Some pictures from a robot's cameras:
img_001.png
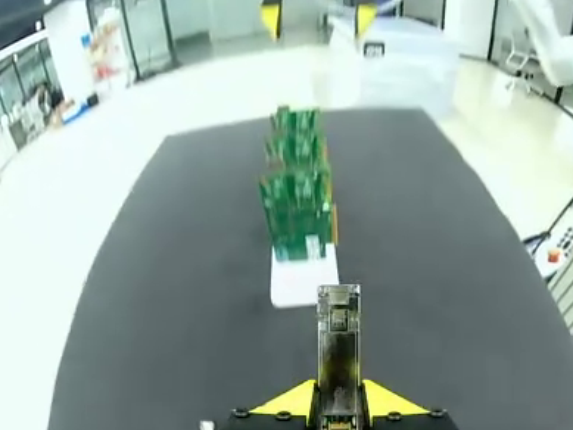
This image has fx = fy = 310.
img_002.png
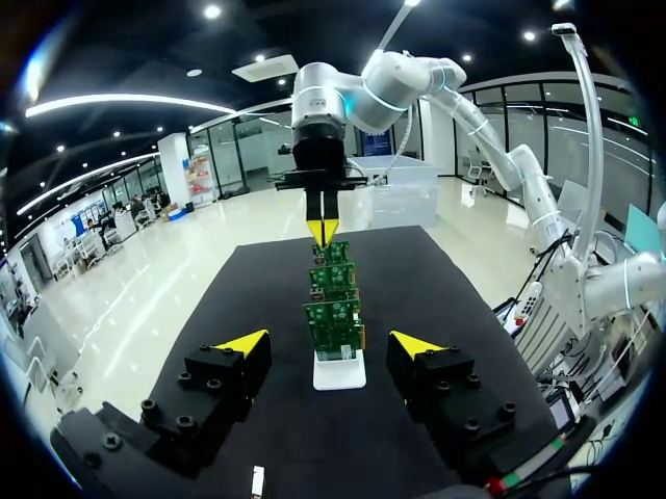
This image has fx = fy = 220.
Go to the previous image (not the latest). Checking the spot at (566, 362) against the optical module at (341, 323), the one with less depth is the optical module at (341, 323).
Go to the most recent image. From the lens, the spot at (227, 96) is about 337.5 cm away.
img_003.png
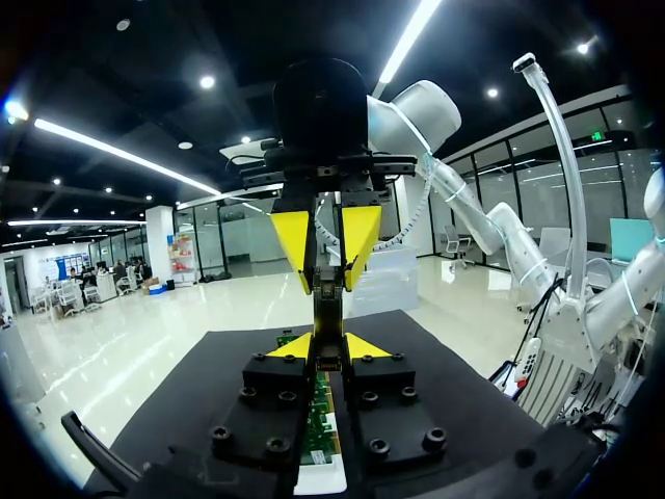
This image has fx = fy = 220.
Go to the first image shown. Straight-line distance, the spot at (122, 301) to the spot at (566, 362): 58.0 cm.
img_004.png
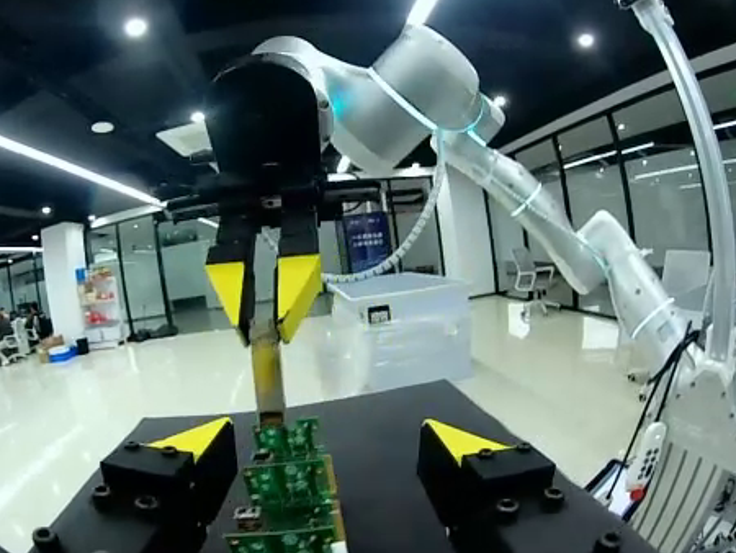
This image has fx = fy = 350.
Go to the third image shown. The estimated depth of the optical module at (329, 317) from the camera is 10.1 cm.
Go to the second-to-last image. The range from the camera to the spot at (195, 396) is 31.3 cm.
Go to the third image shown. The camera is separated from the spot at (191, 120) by 199.7 cm.
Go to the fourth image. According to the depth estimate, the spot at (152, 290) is 475.8 cm from the camera.
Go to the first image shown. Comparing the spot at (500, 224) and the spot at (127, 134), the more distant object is the spot at (127, 134).
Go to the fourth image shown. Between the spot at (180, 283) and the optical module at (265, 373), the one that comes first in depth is the optical module at (265, 373).
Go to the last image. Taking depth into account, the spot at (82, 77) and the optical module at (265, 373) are 301.9 cm apart.
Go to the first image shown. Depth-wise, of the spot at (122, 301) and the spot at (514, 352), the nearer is the spot at (514, 352).
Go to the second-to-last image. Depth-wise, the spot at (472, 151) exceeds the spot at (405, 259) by 111.7 cm.
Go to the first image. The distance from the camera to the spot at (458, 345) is 26.8 cm.
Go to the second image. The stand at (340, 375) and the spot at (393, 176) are 227.7 cm apart.
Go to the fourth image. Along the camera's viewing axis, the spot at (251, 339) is 15.1 cm out.
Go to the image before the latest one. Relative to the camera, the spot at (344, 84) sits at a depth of 12.1 cm.
